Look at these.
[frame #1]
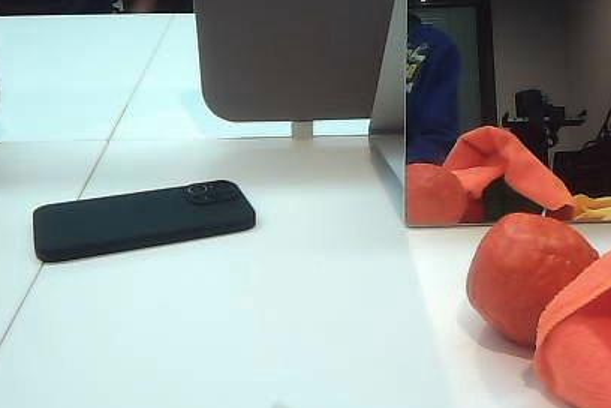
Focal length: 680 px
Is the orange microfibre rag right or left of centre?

right

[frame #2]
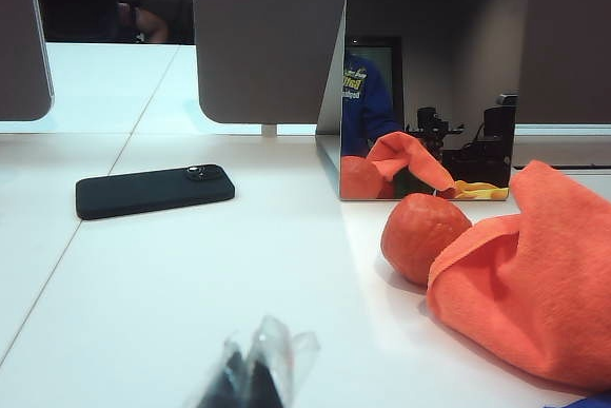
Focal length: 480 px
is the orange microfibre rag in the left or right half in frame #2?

right

